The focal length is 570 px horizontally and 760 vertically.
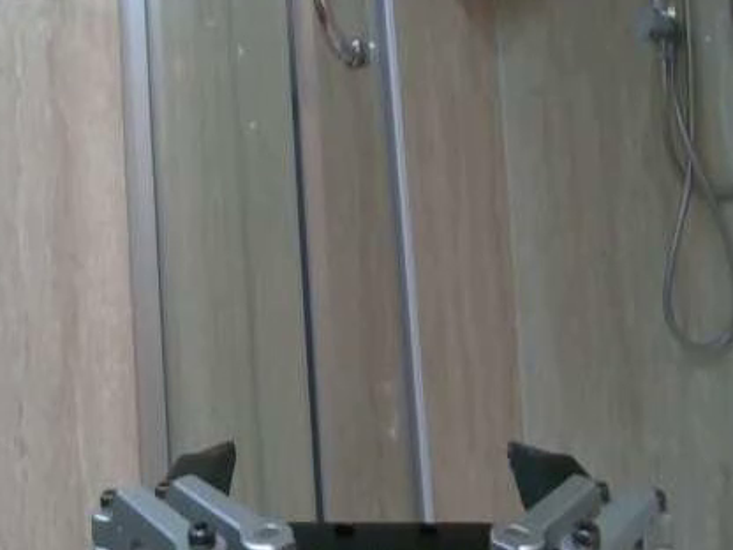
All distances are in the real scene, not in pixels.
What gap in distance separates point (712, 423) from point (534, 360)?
1.108ft

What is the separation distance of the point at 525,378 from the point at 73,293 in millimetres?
891

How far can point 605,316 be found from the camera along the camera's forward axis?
1103 millimetres

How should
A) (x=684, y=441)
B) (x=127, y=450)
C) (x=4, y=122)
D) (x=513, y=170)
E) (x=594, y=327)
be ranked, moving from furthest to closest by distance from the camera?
(x=513, y=170) → (x=594, y=327) → (x=684, y=441) → (x=127, y=450) → (x=4, y=122)

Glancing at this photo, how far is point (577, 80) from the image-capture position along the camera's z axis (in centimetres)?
117.0

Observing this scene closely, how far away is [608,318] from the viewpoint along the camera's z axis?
1.098 m

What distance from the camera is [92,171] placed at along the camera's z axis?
754mm

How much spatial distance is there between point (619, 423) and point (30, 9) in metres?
1.072

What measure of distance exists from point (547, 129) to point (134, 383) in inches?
35.19

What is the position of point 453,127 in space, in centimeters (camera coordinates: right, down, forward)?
(18.9, -24.2, 126.0)

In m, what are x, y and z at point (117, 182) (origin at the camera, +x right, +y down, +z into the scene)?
(-0.345, -0.096, 0.773)

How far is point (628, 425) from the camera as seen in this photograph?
1.068m

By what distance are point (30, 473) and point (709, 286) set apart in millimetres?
1091

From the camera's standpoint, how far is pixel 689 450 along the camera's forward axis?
1002 millimetres

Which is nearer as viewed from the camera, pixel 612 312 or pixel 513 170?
pixel 612 312

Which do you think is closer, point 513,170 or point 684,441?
point 684,441

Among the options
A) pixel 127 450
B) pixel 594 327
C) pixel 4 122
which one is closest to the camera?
pixel 4 122

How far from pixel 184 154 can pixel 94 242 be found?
15.2 centimetres

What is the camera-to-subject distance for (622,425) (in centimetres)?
107.0

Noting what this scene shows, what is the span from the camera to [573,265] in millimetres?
1154

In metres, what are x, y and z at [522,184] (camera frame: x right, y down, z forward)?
(0.345, -0.152, 1.286)

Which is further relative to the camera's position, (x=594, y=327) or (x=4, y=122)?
(x=594, y=327)

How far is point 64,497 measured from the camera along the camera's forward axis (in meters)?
0.711
